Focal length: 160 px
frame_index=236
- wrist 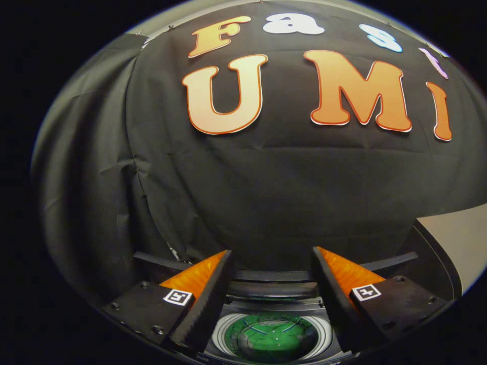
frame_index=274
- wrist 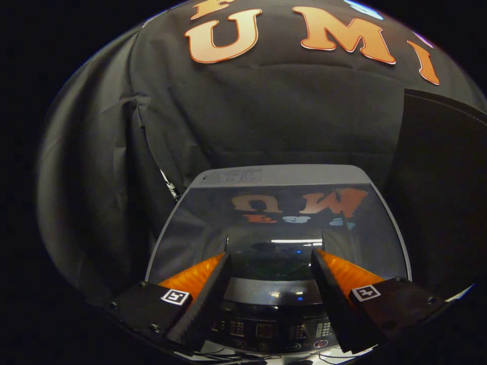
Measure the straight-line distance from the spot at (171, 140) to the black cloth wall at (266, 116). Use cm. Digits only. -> 42.9
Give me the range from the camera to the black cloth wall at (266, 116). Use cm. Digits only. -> 54.2
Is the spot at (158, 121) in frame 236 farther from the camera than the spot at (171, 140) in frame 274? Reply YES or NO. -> NO
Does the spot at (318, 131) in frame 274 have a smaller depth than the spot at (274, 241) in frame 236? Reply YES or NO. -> YES
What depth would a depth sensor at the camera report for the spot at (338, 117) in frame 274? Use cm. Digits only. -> 46.3
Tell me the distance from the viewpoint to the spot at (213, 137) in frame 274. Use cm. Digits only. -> 65.6
